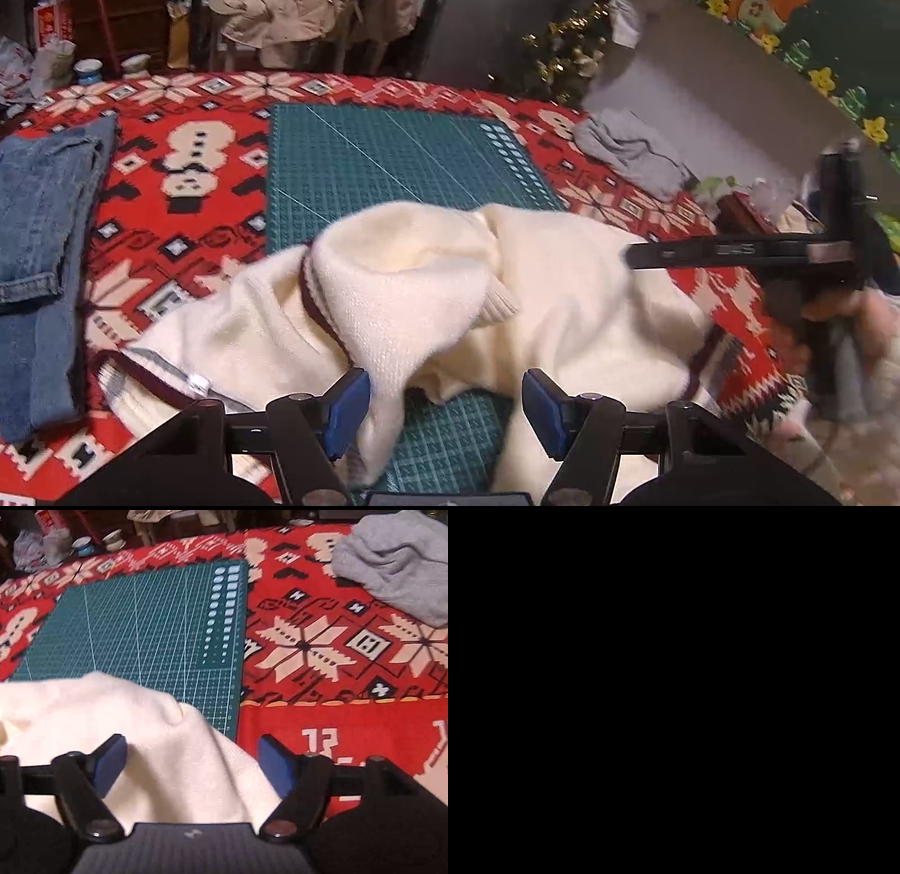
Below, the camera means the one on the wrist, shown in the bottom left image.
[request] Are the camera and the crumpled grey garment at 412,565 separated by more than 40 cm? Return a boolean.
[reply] false
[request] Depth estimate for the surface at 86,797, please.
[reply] 6.7 cm
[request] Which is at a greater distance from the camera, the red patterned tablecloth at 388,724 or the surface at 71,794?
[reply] the red patterned tablecloth at 388,724
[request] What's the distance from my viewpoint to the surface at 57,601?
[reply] 42.4 cm
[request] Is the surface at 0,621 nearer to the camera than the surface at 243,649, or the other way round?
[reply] the surface at 243,649
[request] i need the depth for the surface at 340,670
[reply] 25.4 cm
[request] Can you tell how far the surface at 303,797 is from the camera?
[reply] 7.2 cm
